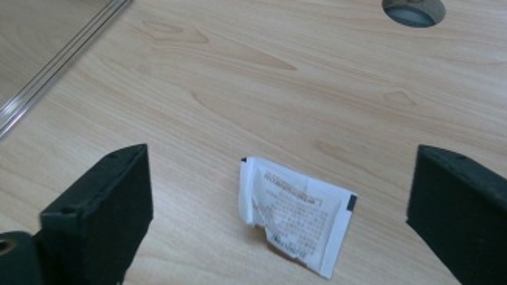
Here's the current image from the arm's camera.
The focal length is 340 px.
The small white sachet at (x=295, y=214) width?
0.057 metres
